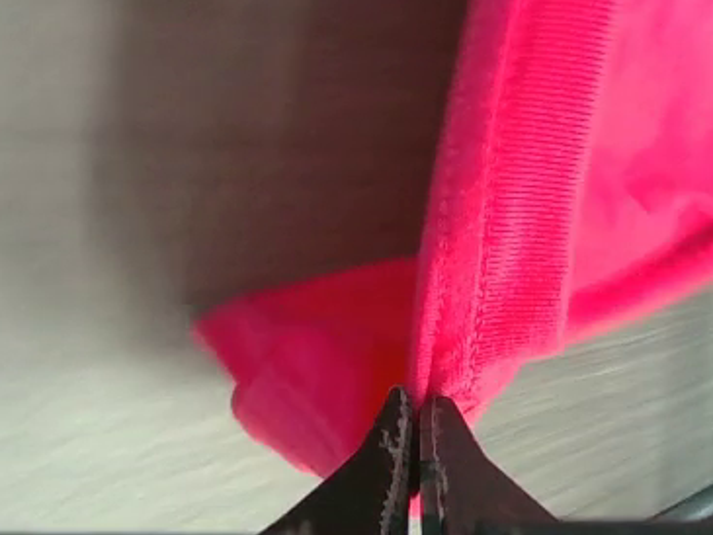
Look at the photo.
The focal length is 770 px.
Checking the spot at pixel column 84, row 194 against the spot at pixel column 329, row 237, the farther from the camera turns out to be the spot at pixel column 329, row 237.
Seen from the camera, the spot at pixel column 98, row 182 lies at a depth of 236 mm.
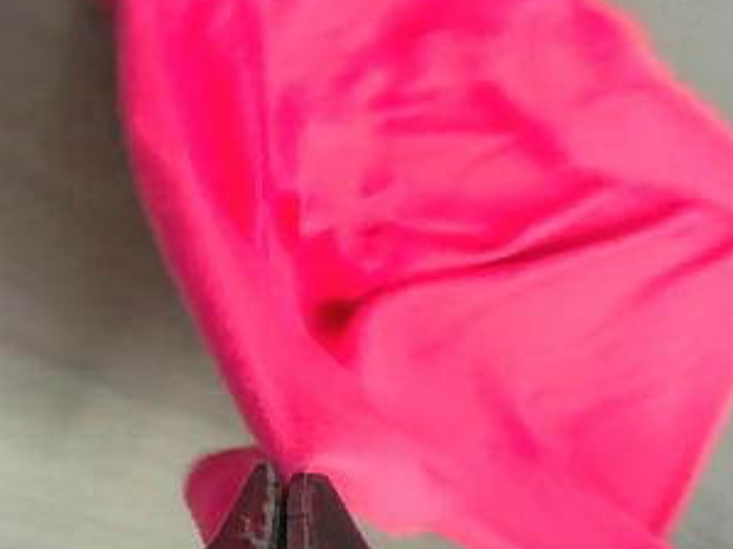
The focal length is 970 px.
Checking the spot at pixel column 496, row 381 against the spot at pixel column 631, row 312, the farther from the camera turns out to be the spot at pixel column 631, row 312.
Seen from the camera, the spot at pixel column 420, row 72 lies at a depth of 401 mm.
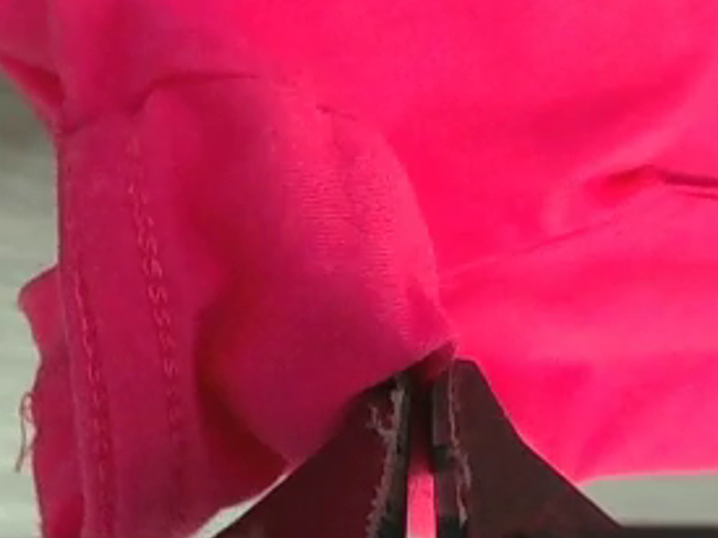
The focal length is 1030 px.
Checking the spot at pixel column 520, row 327 against the spot at pixel column 131, row 280, the farther from the camera turns out to be the spot at pixel column 520, row 327.
Seen from the camera, the spot at pixel column 479, row 173 lies at a depth of 237 mm.
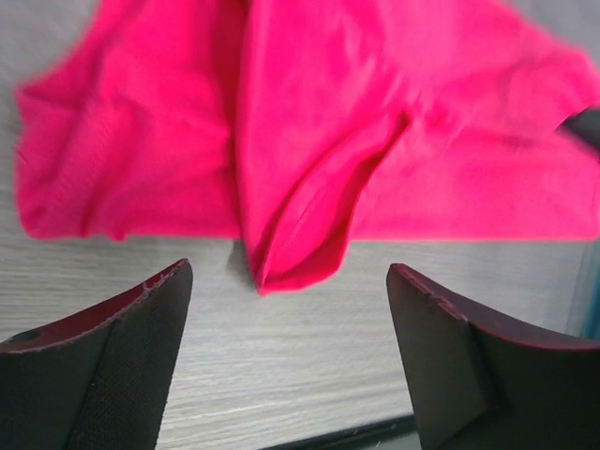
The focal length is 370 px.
Checking the spot at pixel column 551, row 208 against the spot at pixel column 212, row 375, the farther from the camera turns out to be the spot at pixel column 551, row 208.
Seen from the camera, the spot at pixel column 347, row 392 lies at a depth of 266 mm.
